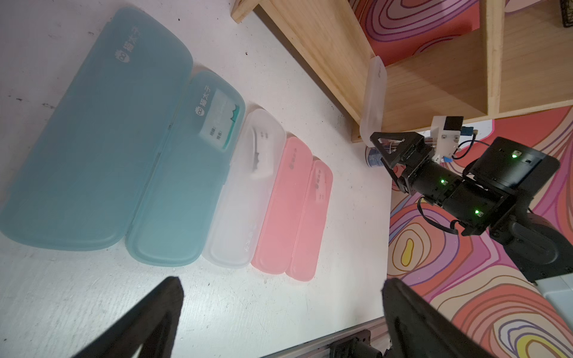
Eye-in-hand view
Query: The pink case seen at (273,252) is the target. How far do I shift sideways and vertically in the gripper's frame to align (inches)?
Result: It's 0.9 in to the left and 6.2 in down in the gripper's frame.
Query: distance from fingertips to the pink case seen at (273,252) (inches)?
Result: It's 9.1 in.
